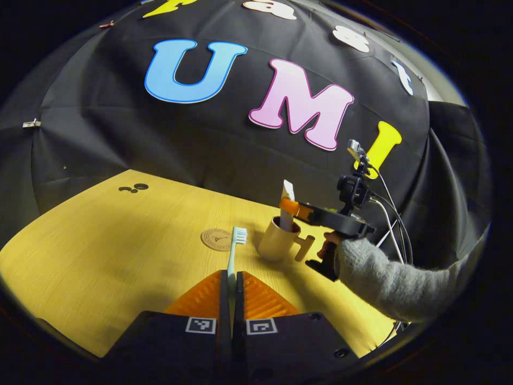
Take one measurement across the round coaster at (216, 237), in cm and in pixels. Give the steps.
Actual span ≈ 7.7 cm
Opposite edges: (200, 235), (231, 242)
Apparent span = √((231 - 200)² + (242 - 235)²) = 32 px
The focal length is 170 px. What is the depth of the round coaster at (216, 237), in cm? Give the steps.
Depth = focal length × actual span / apparent span = 170 × 7.7 / 32 = 40.9 cm
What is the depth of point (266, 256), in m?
0.385
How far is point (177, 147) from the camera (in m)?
0.571
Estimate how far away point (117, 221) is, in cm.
34.4
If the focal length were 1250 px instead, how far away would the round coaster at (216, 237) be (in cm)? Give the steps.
Depth = focal length × actual span / apparent span = 1250 × 7.7 / 32 = 300.8 cm
